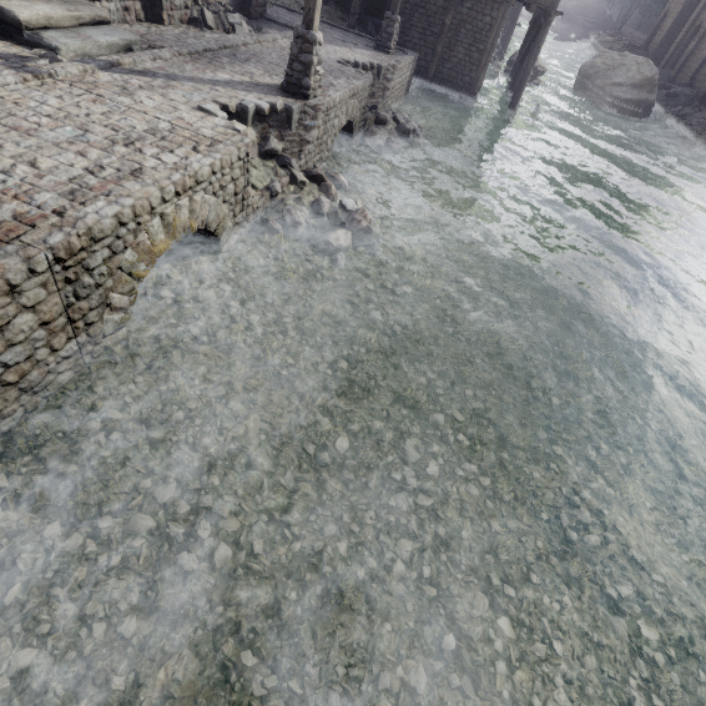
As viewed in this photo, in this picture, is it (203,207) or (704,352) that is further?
(704,352)

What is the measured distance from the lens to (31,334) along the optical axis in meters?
4.21

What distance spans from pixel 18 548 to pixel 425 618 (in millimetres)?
4180

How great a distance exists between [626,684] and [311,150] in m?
11.2

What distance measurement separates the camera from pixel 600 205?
16.7 meters

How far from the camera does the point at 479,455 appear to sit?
616cm

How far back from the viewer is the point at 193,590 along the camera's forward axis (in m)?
3.96

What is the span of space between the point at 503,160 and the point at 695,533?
1571cm

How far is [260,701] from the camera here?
3548 mm

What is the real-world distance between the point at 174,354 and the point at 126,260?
138 cm

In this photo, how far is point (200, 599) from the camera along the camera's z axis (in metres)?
3.93

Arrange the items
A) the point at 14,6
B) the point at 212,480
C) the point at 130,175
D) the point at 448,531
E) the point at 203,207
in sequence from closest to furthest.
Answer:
the point at 212,480 → the point at 448,531 → the point at 130,175 → the point at 203,207 → the point at 14,6

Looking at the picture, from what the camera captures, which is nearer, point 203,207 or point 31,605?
point 31,605

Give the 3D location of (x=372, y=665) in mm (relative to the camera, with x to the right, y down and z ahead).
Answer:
(196, 3142, 3950)

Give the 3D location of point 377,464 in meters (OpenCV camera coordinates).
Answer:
(0.34, 1.55, 5.51)

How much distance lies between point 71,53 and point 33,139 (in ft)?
13.5

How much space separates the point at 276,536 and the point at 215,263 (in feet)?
16.0

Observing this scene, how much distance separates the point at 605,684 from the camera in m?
4.44

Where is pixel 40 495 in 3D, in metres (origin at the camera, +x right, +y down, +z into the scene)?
(-3.20, 1.47, 4.09)

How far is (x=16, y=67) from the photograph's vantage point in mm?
6869

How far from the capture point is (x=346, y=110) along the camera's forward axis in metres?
11.3

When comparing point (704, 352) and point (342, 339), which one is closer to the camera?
point (342, 339)

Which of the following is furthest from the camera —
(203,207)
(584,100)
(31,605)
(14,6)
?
(584,100)
